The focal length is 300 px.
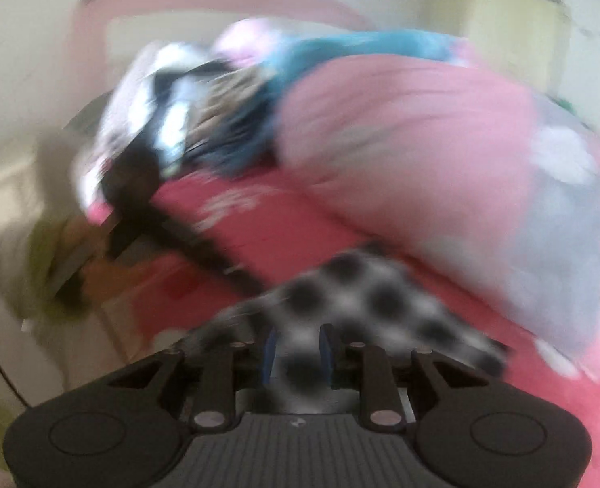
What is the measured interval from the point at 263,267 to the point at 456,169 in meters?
0.257

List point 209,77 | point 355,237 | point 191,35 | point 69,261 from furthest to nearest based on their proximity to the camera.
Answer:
point 191,35
point 209,77
point 355,237
point 69,261

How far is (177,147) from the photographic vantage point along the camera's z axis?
53.4cm

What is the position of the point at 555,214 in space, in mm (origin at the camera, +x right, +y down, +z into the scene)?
(284, -36, 243)

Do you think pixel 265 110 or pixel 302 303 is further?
pixel 265 110

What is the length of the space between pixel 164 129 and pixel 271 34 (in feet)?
1.323

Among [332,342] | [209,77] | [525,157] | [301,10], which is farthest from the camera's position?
[301,10]

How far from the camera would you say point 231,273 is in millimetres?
302

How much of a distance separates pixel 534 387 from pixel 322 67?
0.527 metres

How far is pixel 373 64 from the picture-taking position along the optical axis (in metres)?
0.379

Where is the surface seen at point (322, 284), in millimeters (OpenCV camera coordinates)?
(24, 42, 314)

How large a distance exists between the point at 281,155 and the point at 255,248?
26.1 centimetres

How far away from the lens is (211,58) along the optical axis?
0.555 meters

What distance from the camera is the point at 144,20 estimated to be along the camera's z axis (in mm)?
736

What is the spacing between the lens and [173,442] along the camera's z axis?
43 mm

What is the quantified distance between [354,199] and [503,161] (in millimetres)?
213

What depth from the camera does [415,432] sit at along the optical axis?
4.9 cm

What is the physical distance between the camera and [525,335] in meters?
0.285

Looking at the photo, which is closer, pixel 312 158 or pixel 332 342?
pixel 332 342

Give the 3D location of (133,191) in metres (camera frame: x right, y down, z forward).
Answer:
(-0.144, -0.047, 0.229)

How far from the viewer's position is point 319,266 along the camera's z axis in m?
0.341

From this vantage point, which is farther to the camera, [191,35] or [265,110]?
[191,35]

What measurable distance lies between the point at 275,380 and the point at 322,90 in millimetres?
406
